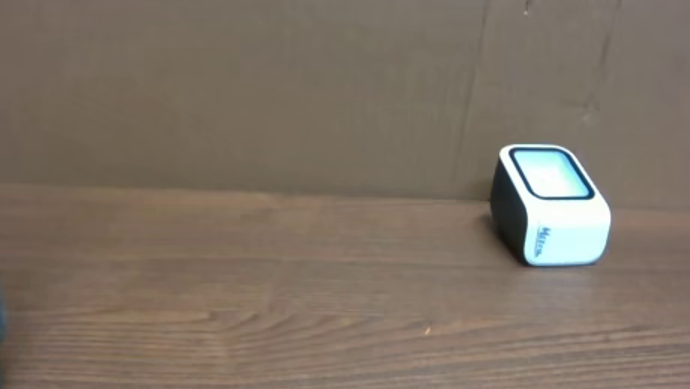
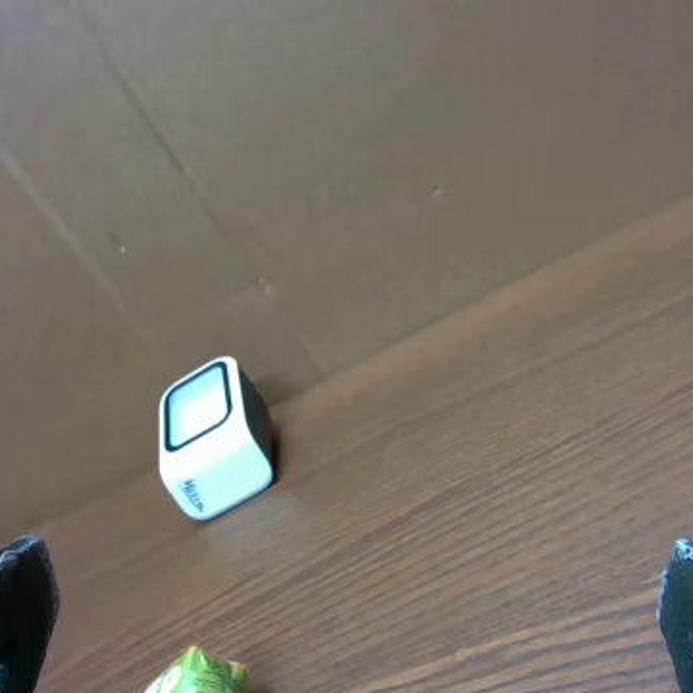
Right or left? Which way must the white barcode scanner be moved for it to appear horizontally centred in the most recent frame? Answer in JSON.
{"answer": "right"}
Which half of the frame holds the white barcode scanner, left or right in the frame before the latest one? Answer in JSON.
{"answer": "right"}
